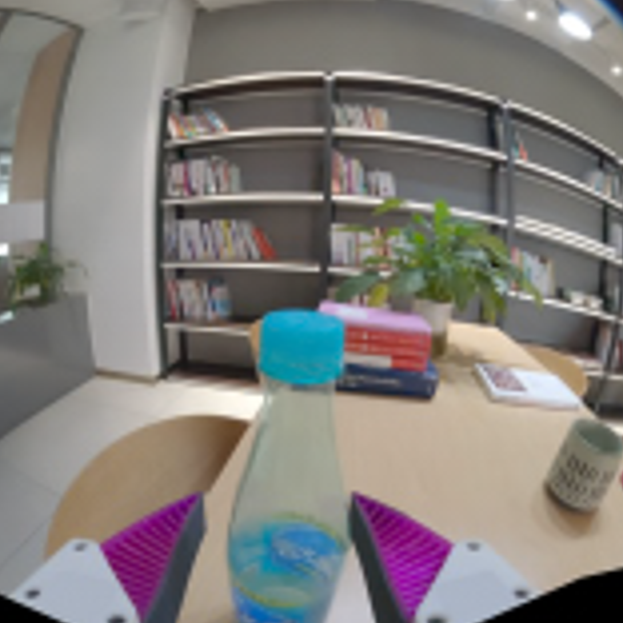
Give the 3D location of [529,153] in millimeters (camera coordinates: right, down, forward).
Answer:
(1550, -1168, 1874)

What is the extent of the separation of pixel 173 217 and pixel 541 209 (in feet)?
8.434

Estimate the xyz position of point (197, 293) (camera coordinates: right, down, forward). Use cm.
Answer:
(-75.6, -13.5, 225.8)

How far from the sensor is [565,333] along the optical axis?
2.088 meters

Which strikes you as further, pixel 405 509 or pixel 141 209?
pixel 141 209

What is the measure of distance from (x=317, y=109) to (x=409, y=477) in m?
2.253

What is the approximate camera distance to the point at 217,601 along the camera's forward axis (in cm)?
19.0

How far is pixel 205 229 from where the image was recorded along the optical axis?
2.129m

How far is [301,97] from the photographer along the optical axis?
2.016 m

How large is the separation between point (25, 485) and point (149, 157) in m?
2.006

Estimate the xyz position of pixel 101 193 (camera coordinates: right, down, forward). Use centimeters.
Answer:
(-137.9, -86.2, 196.8)

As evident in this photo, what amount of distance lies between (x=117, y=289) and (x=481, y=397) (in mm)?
2231

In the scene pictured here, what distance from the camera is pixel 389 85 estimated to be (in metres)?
1.803

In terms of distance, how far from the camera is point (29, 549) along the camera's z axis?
0.719m

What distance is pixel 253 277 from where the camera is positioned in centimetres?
232.9

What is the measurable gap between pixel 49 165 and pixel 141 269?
4.164ft

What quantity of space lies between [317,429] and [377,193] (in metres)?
2.060

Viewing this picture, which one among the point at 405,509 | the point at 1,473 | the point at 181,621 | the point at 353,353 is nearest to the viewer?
the point at 181,621

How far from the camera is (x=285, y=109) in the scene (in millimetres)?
2050

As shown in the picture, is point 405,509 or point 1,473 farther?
point 1,473

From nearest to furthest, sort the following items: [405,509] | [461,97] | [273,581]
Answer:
[273,581] → [405,509] → [461,97]

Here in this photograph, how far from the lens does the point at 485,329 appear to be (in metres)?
1.150

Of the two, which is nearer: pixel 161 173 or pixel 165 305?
pixel 161 173
